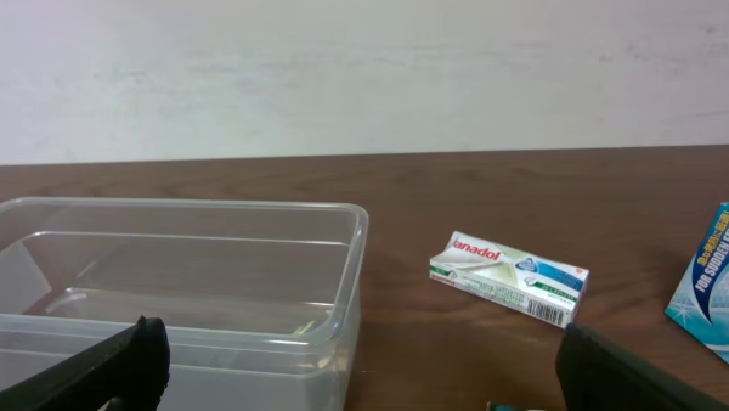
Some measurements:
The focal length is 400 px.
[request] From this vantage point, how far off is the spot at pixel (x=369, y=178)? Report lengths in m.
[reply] 0.544 meters
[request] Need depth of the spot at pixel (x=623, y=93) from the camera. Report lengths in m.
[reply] 0.552 meters
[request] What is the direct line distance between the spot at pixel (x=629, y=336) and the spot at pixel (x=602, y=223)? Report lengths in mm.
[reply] 161 millimeters
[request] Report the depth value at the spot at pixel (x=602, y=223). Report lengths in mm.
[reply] 422 millimeters
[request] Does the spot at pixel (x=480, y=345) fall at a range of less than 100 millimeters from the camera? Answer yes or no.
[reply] no
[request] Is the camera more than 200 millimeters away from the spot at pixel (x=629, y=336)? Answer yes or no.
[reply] yes
